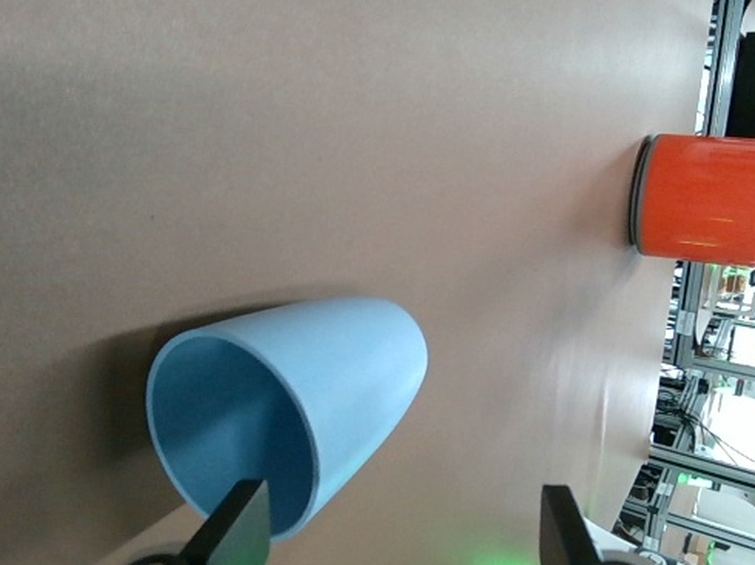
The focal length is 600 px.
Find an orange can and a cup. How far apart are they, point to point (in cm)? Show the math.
Orange can: pixel (717, 199), depth ≈ 78.8 cm
Cup: pixel (261, 404), depth ≈ 25.7 cm
Offset across the image ≈ 47.8 cm
Depth offset = 78.8 - 25.7 = 53.1 cm
Distance = √(offset across the image² + depth offset²) = √(47.8² + 53.1²) = 71.4 cm
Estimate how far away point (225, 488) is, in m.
0.23
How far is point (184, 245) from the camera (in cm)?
22.0
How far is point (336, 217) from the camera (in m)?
0.29
